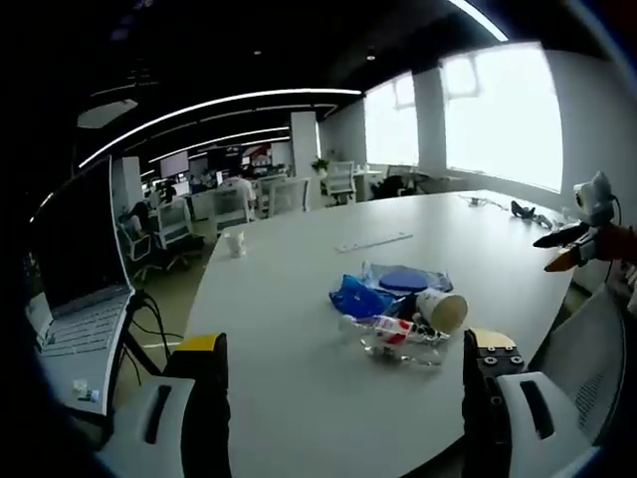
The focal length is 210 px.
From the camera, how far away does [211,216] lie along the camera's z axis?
7.190 feet

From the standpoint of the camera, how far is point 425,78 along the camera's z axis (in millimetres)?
2336

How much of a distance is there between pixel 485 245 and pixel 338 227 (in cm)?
59.1

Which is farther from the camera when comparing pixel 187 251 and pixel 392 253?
pixel 187 251

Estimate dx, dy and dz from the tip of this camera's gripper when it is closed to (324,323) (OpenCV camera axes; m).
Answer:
(-0.024, 0.097, 0.256)

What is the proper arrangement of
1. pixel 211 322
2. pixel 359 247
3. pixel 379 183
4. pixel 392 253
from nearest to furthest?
1. pixel 211 322
2. pixel 392 253
3. pixel 359 247
4. pixel 379 183

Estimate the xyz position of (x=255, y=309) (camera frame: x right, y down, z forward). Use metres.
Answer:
(-0.184, 0.141, 0.425)

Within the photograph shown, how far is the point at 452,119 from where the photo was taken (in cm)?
225.7

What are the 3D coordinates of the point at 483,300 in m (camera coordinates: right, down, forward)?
(0.320, 0.121, 0.376)

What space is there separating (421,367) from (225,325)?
381 millimetres

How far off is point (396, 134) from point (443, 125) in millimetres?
1187

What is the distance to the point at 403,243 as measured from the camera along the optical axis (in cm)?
68.9

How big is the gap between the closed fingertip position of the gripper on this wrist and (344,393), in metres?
0.19

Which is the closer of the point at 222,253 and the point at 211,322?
the point at 211,322

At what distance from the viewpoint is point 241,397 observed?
225 millimetres

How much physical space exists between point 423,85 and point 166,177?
170.95 inches

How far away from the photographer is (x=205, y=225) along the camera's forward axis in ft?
13.48

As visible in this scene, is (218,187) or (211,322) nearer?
(211,322)

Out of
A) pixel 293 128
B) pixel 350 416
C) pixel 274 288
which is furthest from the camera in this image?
pixel 293 128

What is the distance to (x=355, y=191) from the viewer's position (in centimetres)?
364.1

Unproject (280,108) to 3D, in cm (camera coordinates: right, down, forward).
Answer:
(-148.8, -348.7, 437.7)

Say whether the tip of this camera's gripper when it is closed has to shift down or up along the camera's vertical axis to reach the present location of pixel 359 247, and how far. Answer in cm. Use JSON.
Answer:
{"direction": "up", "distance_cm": 4.4}

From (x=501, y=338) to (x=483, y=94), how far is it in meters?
3.03

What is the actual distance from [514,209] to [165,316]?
2852 mm

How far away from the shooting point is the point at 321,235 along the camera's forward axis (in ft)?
2.68

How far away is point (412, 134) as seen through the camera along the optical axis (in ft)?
10.30

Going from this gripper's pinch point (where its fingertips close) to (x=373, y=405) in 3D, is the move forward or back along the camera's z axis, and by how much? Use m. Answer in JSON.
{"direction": "forward", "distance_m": 0.093}
